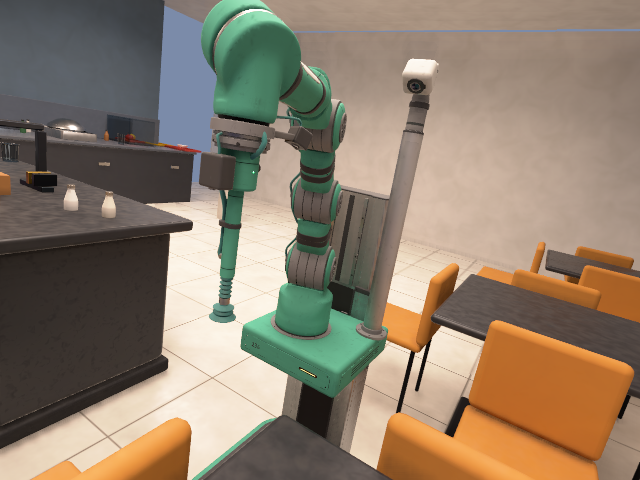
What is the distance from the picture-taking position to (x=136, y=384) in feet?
6.593

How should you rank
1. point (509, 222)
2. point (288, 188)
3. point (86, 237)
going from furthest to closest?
point (288, 188), point (509, 222), point (86, 237)

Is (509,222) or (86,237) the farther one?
(509,222)

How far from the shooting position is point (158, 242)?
74.92 inches

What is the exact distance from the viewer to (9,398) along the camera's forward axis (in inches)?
59.19

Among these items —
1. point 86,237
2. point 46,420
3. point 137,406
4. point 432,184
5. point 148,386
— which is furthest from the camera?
point 432,184

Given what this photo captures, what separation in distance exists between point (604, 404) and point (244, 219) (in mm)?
5545

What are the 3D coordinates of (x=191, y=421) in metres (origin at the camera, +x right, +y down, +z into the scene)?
(-0.616, 0.870, 1.821)

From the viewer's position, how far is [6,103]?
202.53 inches

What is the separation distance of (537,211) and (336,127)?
5855mm

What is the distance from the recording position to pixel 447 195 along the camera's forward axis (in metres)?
6.279

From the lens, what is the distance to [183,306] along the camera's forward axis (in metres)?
2.949

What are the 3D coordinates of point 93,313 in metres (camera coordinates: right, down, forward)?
(-1.019, 0.331, 1.709)

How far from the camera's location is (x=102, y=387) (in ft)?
6.027

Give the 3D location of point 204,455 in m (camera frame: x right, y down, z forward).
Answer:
(-0.500, 0.933, 1.645)

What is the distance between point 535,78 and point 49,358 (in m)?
6.368

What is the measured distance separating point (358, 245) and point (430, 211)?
5624mm

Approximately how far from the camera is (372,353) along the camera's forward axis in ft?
3.465

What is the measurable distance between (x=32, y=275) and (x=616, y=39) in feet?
21.783

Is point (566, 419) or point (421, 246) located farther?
point (421, 246)

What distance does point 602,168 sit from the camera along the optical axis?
516.9cm

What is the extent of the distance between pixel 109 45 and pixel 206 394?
646.9 centimetres

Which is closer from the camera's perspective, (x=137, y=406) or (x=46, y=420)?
(x=46, y=420)
